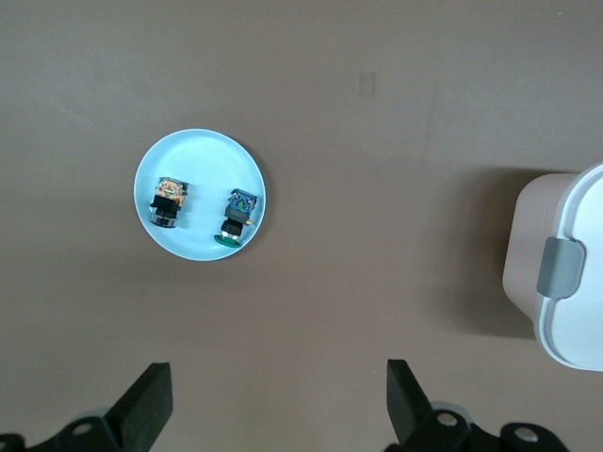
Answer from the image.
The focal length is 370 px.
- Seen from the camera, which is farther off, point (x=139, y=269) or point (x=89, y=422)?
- point (x=139, y=269)
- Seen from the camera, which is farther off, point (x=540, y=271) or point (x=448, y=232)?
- point (x=448, y=232)
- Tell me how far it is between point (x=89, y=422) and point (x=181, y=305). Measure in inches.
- 18.7 inches
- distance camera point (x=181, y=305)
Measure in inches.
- 22.0 inches
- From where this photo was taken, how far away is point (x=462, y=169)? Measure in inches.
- 20.1 inches
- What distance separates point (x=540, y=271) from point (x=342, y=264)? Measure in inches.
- 9.8 inches
